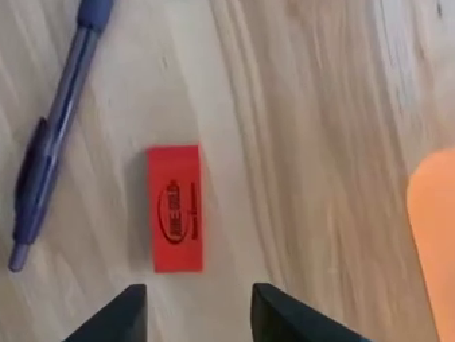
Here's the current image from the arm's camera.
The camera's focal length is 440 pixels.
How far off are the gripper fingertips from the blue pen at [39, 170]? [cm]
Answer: Close to 9.1 centimeters.
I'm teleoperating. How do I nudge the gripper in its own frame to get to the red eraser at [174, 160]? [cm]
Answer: The gripper should go 0.7 centimeters left, 2.0 centimeters up and 7.3 centimeters forward.
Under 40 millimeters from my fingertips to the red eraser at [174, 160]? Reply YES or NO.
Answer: NO
